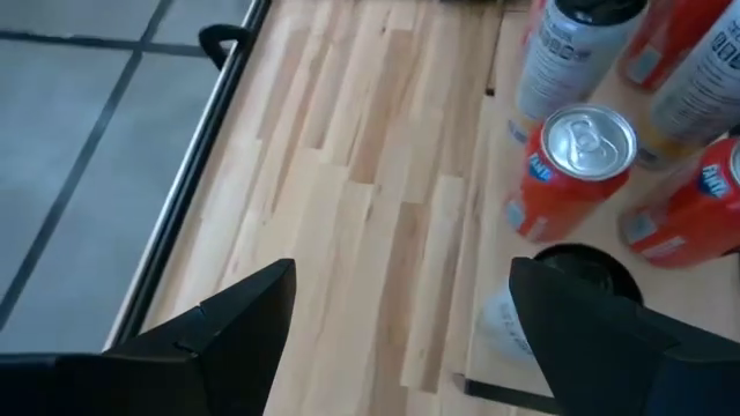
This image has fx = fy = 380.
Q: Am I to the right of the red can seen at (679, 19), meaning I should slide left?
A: no
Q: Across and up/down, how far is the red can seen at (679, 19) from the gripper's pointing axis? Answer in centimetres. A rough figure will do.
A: You'd move 23 cm right and 10 cm up.
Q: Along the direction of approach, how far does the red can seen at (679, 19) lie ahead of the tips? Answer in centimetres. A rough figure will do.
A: 23 cm or so.
